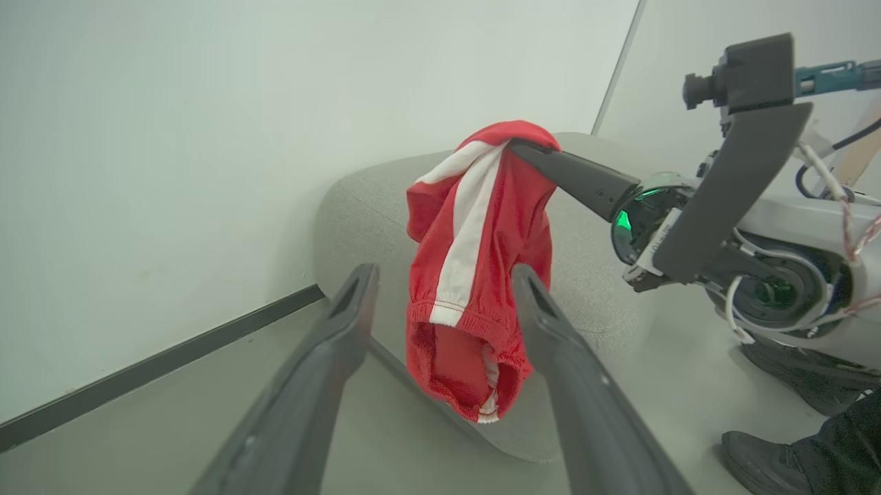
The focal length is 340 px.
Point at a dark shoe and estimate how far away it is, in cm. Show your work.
Pixel: (762, 463)
Opposite edges: (725, 463), (798, 463)
Span in pixels = 798 - 725 = 73 px
Real span ≈ 11.8 cm
Distance from the camera = focal length * real span / span in pixels = 340 * 11.8 / 73 = 55.0 cm
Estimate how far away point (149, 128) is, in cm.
40.6
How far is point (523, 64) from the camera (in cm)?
93.5
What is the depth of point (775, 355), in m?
0.82
